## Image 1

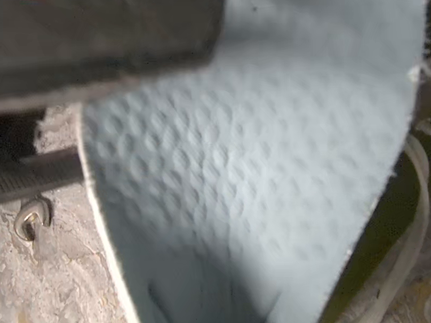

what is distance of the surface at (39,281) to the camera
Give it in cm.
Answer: The surface at (39,281) is at a depth of 27.6 cm.
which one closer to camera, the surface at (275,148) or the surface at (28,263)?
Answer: Between the surface at (275,148) and the surface at (28,263), the one closer to the camera is the surface at (275,148).
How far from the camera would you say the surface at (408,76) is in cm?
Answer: The surface at (408,76) sits 5.8 cm from the camera.
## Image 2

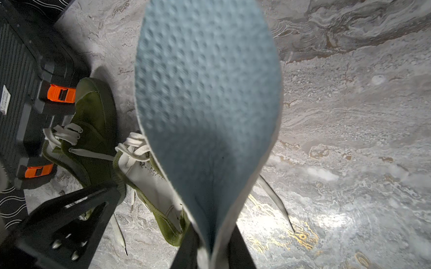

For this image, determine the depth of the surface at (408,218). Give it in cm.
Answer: From where the picture was taken, the surface at (408,218) is about 17.9 cm away.
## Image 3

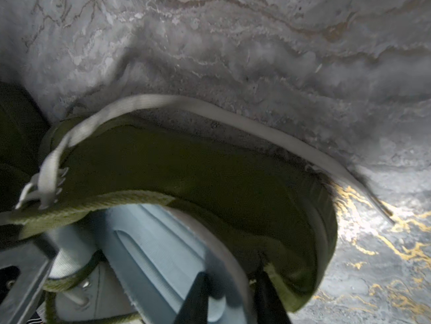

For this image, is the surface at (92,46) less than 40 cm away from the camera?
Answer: Yes
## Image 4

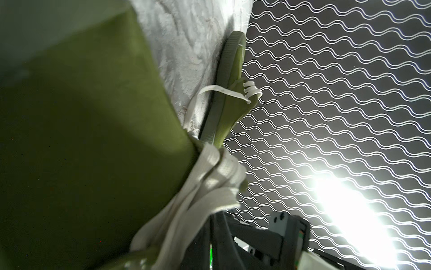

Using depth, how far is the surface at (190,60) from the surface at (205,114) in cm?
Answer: The segment joining the surface at (190,60) and the surface at (205,114) has a length of 14.4 cm.
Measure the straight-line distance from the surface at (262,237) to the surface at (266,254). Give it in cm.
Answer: The real-world distance between the surface at (262,237) and the surface at (266,254) is approximately 1.5 cm.
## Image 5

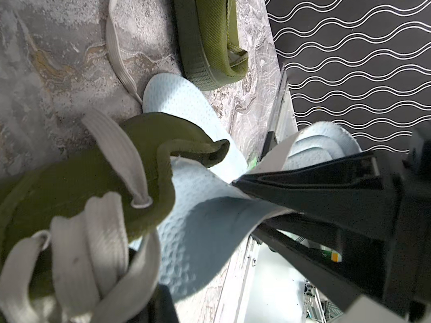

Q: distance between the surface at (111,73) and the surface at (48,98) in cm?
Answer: The direct distance between the surface at (111,73) and the surface at (48,98) works out to 5.8 cm.
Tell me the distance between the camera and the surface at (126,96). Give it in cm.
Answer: The photo places the surface at (126,96) at a depth of 20.8 cm.
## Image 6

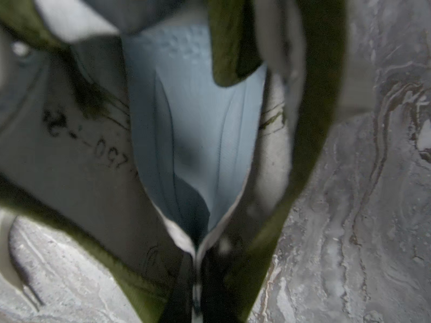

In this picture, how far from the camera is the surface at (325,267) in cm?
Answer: In this image, the depth of the surface at (325,267) is roughly 16.5 cm.
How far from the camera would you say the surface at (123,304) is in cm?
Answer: The estimated depth of the surface at (123,304) from the camera is 14.0 cm.
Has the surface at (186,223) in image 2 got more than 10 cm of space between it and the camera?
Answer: Yes
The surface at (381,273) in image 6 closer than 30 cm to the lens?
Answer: Yes
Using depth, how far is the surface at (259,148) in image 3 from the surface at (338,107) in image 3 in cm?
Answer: The vector from the surface at (259,148) in image 3 to the surface at (338,107) in image 3 has a length of 5.0 cm.
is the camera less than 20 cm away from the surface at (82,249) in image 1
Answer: No
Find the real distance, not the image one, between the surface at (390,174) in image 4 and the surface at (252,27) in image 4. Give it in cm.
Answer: Between the surface at (390,174) in image 4 and the surface at (252,27) in image 4, the distance is 73.7 cm.
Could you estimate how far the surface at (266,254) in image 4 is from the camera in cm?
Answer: The surface at (266,254) in image 4 is at a depth of 17.2 cm.
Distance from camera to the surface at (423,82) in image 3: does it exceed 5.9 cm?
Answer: Yes
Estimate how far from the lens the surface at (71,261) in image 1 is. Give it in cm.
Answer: The z-distance from the camera to the surface at (71,261) in image 1 is 27.3 cm.
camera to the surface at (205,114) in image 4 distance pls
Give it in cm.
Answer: Relative to the camera, the surface at (205,114) in image 4 sits at a depth of 32.7 cm.
